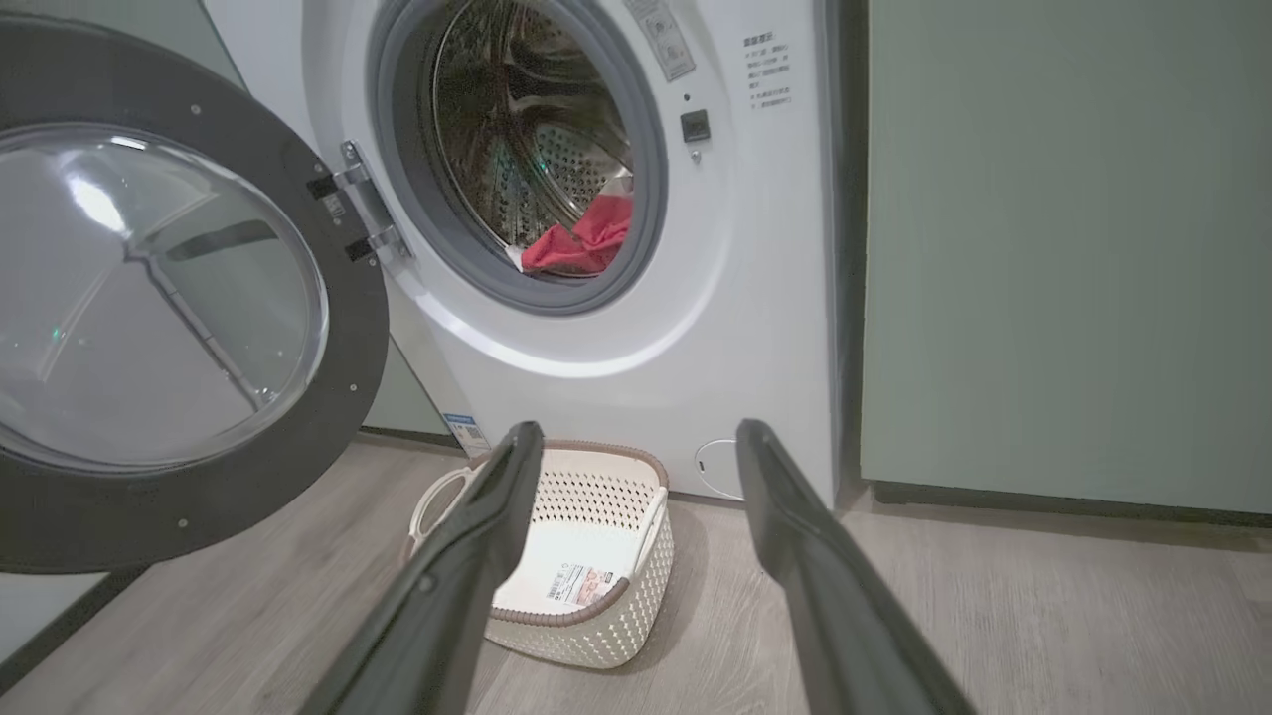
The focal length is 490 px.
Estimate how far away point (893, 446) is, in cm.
54.8
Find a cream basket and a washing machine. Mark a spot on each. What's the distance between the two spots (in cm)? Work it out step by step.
Cream basket: at (598, 539), depth ≈ 72.1 cm
Washing machine: at (266, 221), depth ≈ 50.0 cm
Offset in the image plane ≈ 52.0 cm
Depth offset = 72.1 − 50.0 = 22.1 cm
Distance = √(offset in the image plane² + depth offset²) = √(52.0² + 22.1²) = 56.5 cm
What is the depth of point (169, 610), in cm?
84.6
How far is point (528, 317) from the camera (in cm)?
64.0
